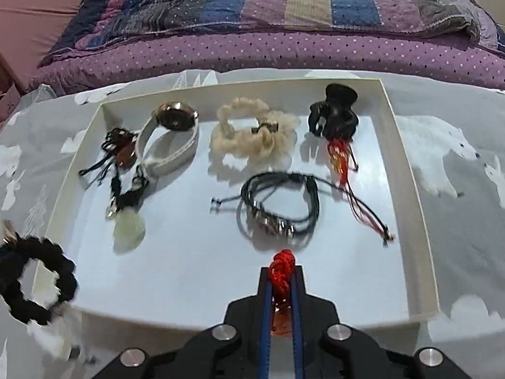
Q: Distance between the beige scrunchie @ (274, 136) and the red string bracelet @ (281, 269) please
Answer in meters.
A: ~0.173 meters
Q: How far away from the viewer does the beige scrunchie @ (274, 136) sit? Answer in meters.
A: ~0.267 meters
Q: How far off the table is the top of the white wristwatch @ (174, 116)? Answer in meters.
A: ~0.039 meters
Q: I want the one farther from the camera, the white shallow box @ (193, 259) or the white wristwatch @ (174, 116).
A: the white wristwatch
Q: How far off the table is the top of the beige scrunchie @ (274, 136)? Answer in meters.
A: ~0.027 meters
